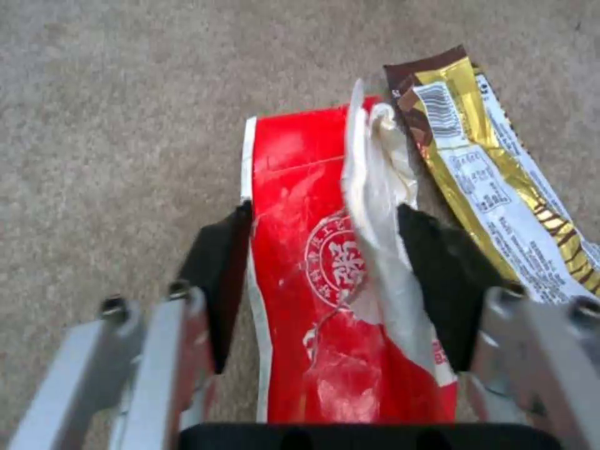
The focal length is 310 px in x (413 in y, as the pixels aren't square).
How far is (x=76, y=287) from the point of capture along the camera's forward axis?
152mm

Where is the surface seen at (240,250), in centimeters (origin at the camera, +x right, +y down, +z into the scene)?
(-2.1, 0.7, 10.8)

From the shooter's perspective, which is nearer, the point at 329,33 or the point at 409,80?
the point at 409,80

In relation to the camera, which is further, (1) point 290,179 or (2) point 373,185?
(1) point 290,179

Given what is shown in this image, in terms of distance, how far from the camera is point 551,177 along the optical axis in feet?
0.63

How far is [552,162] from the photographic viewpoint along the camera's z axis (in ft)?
0.65

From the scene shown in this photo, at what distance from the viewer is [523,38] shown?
0.825 ft

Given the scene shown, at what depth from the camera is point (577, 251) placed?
0.520 feet

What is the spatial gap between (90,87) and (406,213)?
221 mm

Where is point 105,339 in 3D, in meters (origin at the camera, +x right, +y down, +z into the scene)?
(-0.043, 0.019, 0.066)

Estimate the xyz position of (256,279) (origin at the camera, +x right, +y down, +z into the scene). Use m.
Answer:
(-0.020, 0.018, 0.137)

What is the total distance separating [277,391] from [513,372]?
7.8cm

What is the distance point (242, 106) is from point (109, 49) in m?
0.11

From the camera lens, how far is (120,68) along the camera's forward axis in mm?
221

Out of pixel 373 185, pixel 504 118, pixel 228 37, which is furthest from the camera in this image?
pixel 228 37

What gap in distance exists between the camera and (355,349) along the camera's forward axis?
113mm

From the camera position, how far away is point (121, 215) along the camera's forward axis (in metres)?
0.17

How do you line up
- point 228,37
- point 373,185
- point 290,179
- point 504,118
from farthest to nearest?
point 228,37 > point 504,118 > point 290,179 > point 373,185

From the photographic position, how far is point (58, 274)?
155 mm

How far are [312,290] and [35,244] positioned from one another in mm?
150

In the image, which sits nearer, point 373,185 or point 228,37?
point 373,185

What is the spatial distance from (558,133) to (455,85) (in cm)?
7.5

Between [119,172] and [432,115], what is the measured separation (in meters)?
0.20
